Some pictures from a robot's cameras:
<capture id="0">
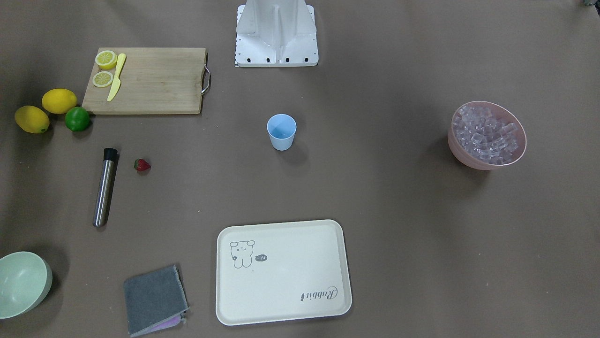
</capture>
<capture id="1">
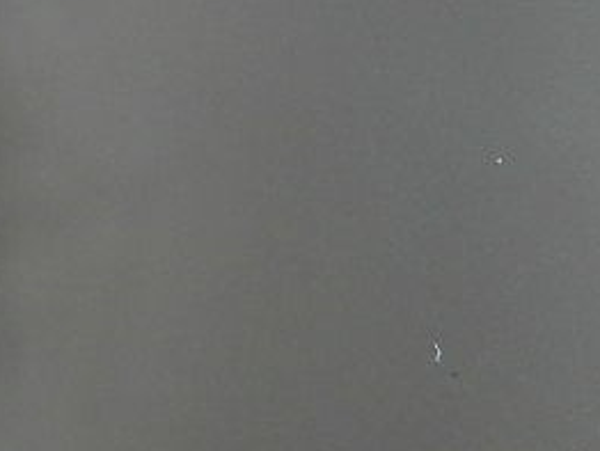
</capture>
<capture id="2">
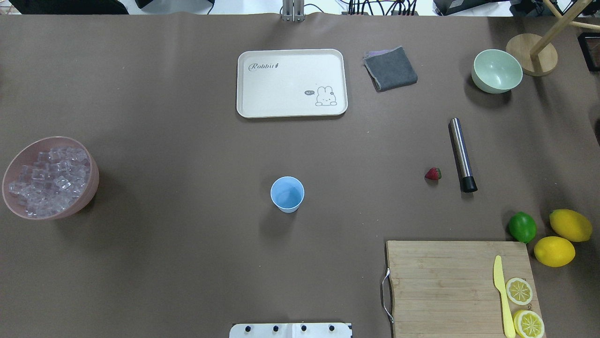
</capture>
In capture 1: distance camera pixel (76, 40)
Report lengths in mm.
451 mm

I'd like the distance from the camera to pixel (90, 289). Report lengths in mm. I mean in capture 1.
445 mm

